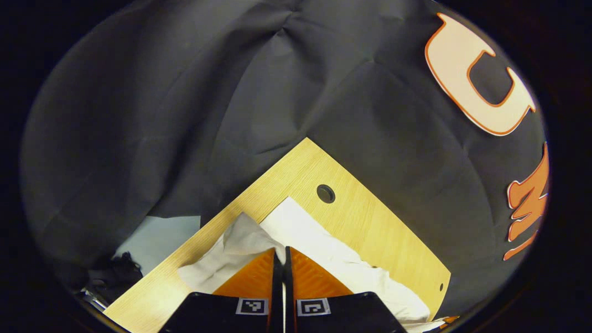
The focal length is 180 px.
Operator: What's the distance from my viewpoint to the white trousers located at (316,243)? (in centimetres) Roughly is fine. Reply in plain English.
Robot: 32 cm.
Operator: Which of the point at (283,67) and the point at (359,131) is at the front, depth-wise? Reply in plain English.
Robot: The closer one is the point at (283,67).
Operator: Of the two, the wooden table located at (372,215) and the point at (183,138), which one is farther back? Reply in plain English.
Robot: Probably the wooden table located at (372,215).
